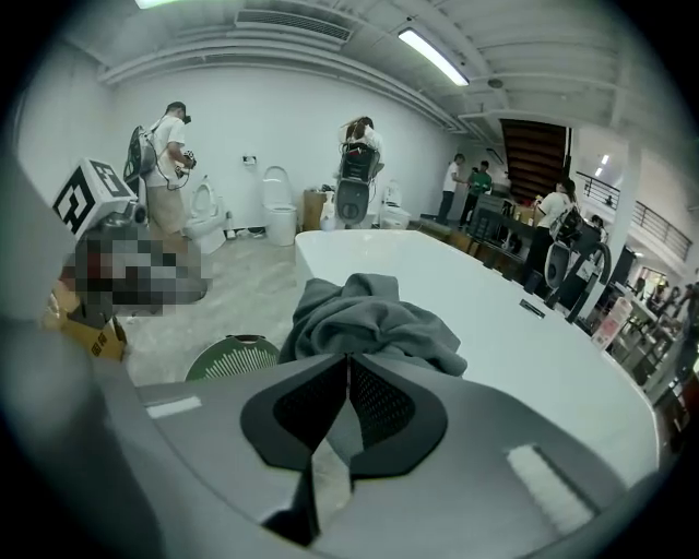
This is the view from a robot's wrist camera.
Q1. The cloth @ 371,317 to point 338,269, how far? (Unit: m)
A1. Approximately 0.263 m.

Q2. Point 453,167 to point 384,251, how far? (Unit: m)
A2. Approximately 3.788 m.

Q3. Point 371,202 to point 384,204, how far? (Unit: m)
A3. Approximately 0.267 m.

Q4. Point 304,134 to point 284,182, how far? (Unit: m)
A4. Approximately 0.775 m.

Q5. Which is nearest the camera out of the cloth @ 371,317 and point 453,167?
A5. The cloth @ 371,317, I think.

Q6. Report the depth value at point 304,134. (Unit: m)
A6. Looks like 1.866 m.

